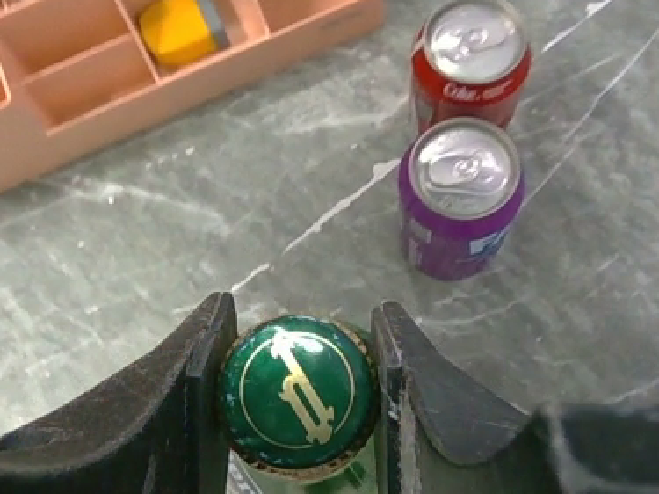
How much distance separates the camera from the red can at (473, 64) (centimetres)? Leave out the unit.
35.8

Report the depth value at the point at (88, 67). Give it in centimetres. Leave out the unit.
45.2

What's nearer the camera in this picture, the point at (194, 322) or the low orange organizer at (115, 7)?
point at (194, 322)

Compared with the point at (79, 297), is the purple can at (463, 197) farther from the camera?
nope

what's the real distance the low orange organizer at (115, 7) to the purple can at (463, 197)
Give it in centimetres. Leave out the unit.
27.1

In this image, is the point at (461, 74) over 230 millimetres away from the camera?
yep

